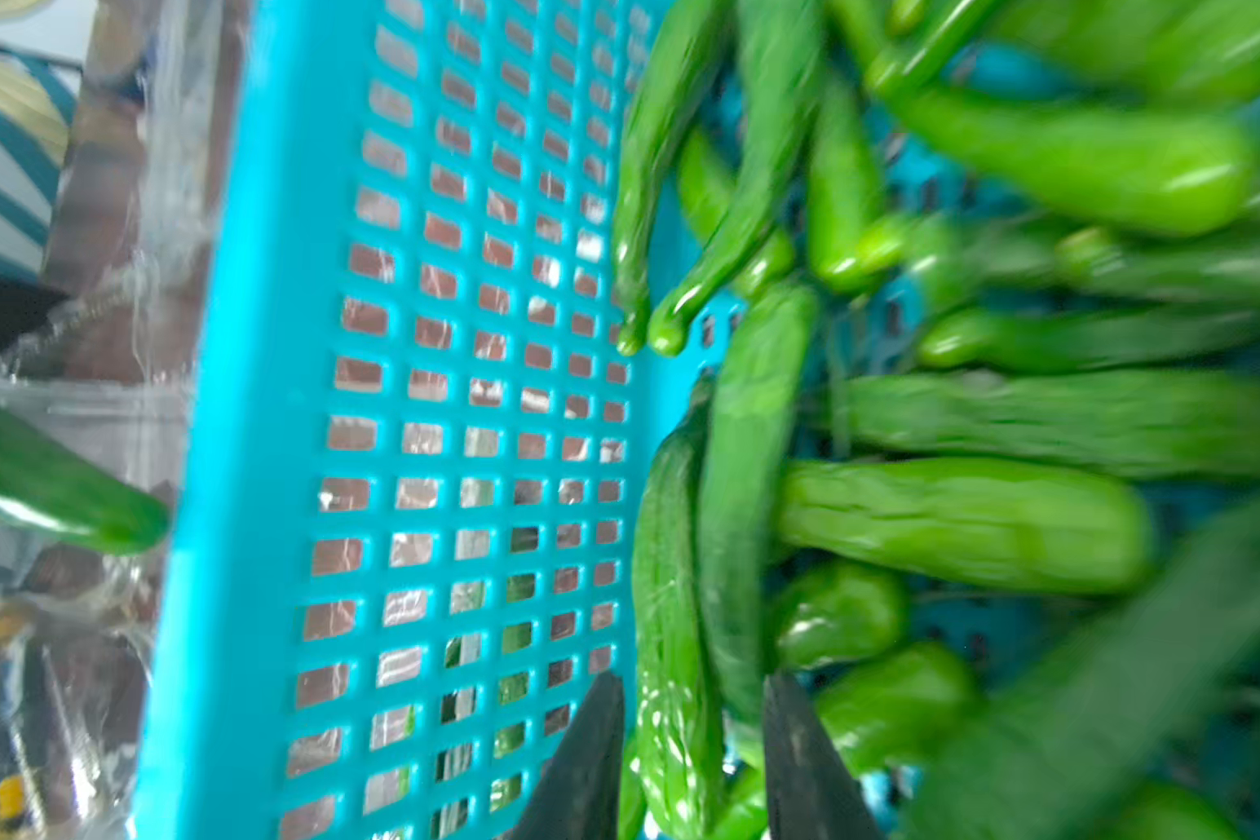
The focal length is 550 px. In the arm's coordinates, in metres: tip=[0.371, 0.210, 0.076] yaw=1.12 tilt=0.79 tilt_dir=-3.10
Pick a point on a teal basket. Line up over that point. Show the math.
Teal basket: pixel (427, 432)
Spot straight below the gripper: (751, 659)
Error right in the image: about -0.062 m
Error up in the image: about 0.046 m
Image right, in the arm's axes = (cos(yaw), sin(yaw)) = (cos(1.12), sin(1.12)) = (0.436, 0.900)
Image up, in the arm's axes = (-sin(yaw), cos(yaw)) = (-0.900, 0.436)
Move = error right * image right + error up * image up = -0.062 * (0.436, 0.900) + 0.046 * (-0.900, 0.436) = (-0.068, -0.036) m
New position = tip + move = (0.371, 0.210) + (-0.068, -0.036) = (0.303, 0.174) m
Length of the move = sqrt((-0.068)^2 + (-0.036)^2) = 0.077 m
Lined up before the move (within 0.02 m)? 0.077 >= 0.02, so no
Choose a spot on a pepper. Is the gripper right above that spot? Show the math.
Pepper: pixel (694, 32)
Spot straight below the gripper: (751, 659)
Error right in the image: about -0.009 m
Error up in the image: about 0.148 m
Image right, in the arm's axes = (cos(yaw), sin(yaw)) = (cos(1.12), sin(1.12)) = (0.436, 0.900)
Image up, in the arm's axes = (-sin(yaw), cos(yaw)) = (-0.900, 0.436)
Move = error right * image right + error up * image up = -0.009 * (0.436, 0.900) + 0.148 * (-0.900, 0.436) = (-0.137, 0.056) m
New position = tip + move = (0.371, 0.210) + (-0.137, 0.056) = (0.234, 0.266) m
Length of the move = sqrt((-0.137)^2 + 0.056^2) = 0.148 m
Lined up (within 0.02 m)? 0.148 >= 0.02, so no
